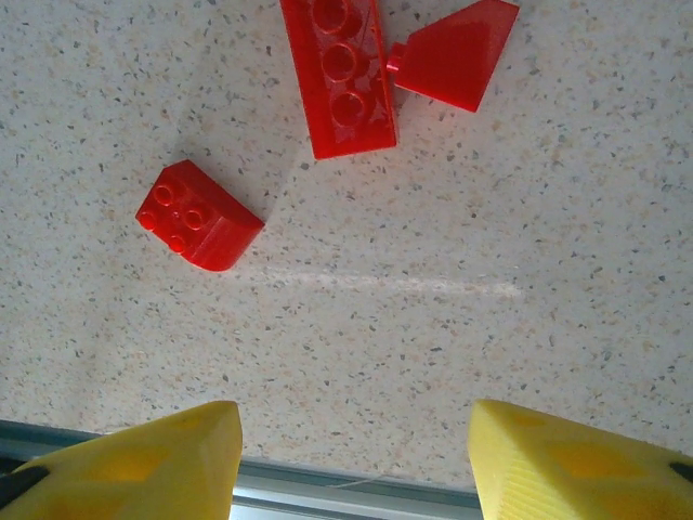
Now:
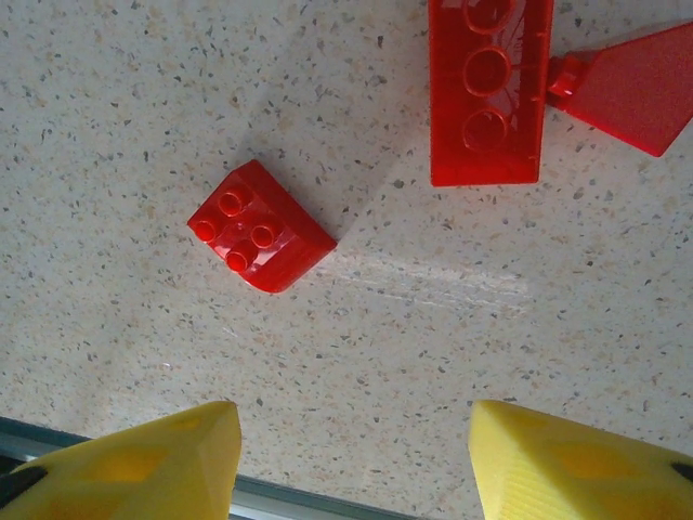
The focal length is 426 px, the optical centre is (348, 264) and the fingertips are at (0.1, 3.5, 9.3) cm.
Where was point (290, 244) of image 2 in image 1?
[220, 225]
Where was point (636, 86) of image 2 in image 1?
[453, 58]
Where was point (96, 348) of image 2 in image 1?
[82, 344]
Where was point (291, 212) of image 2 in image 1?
[220, 199]
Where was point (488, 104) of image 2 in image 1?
[347, 87]
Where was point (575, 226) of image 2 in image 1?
[454, 185]
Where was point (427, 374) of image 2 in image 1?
[361, 333]
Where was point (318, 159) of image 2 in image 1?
[238, 153]
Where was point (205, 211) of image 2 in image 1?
[146, 204]
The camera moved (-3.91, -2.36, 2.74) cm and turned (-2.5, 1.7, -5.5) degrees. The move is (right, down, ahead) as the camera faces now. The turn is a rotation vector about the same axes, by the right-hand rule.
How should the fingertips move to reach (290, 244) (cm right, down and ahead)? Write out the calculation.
In image 1: (220, 225)
Lens distortion: small
With the camera's turn undone = (220, 225) rotated by (2.5, -1.7, 5.5) degrees = (211, 193)
Parallax in x = 211 − 290 = -79 px
Pixels from centre = 211 − 348 = -137 px
Depth = (focal length × move right − pixels from centre × move ahead) ÷ parallax = (426 × (-3.91) − (-137) × 2.74) ÷ (-79) = (-1665.66 − (-375.38)) ÷ (-79) = -1290.28 ÷ (-79) = 16.3 cm
Right of the camera = (x − centre x) × depth ÷ focal length = (290 − 348) × 16.3 ÷ 426 = -2.2 cm
Down from the camera = (y − centre y) × depth ÷ focal length = (244 − 264) × 16.3 ÷ 426 = -0.8 cm
Offset = (right, down, depth) − fingertips = (-2.2, -0.8, 16.3) − (0.1, 3.5, 9.3) = (-2.3, -4.3, 7.0) cm
If I closed now, would that point be between the fingertips? no
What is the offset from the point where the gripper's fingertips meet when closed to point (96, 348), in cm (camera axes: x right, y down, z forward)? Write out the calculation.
In image 1: (82, 344)
Lens distortion: small
With the camera's turn undone = (82, 344) rotated by (2.5, -1.7, 5.5) degrees = (60, 300)
Parallax in y = 300 − 348 = -48 px
Pixels from centre = 300 − 264 = 36 px
Depth = (focal length × move down − pixels from centre × move ahead) ÷ parallax = (426 × (-2.36) − 36 × 2.74) ÷ (-48) = (-1005.36 − 98.64) ÷ (-48) = -1104 ÷ (-48) = 23.0 cm
Right of the camera = (x − centre x) × depth ÷ focal length = (96 − 348) × 23.0 ÷ 426 = -13.6 cm
Down from the camera = (y − centre y) × depth ÷ focal length = (348 − 264) × 23.0 ÷ 426 = 4.5 cm
Offset = (right, down, depth) − fingertips = (-13.6, 4.5, 23.0) − (0.1, 3.5, 9.3) = (-13.7, 1.0, 13.7) cm
If I closed now, would that point be between the fingertips? no
